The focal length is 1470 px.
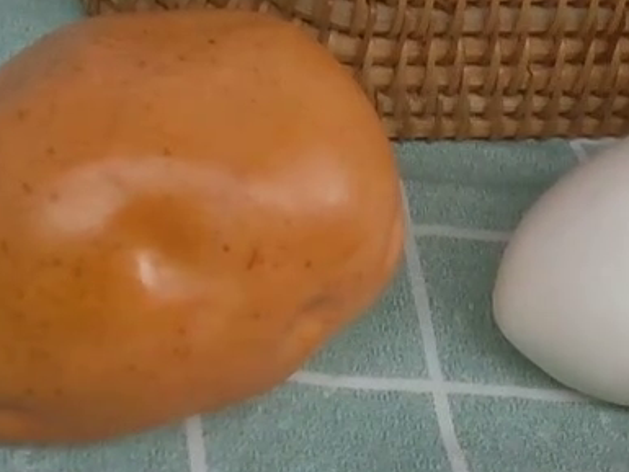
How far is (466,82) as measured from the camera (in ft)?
1.051

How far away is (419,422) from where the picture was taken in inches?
10.87

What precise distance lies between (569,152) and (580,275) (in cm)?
7.7

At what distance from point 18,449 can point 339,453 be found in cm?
5.8

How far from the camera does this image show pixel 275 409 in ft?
0.880

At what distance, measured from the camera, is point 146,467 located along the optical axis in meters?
0.250

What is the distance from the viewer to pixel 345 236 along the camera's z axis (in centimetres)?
23.6

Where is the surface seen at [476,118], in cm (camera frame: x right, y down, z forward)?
(3.5, -2.6, 32.9)

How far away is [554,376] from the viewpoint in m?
0.287

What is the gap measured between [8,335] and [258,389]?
50 mm

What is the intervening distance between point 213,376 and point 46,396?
2.7 cm

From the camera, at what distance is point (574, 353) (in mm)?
277

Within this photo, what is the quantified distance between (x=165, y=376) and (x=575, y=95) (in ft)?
0.463

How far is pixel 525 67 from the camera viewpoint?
12.68 inches

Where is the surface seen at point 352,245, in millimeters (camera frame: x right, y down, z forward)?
(6, 2, 238)

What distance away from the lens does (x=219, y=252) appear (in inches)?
8.71

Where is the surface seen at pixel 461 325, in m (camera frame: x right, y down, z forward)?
(0.029, 0.018, 0.298)
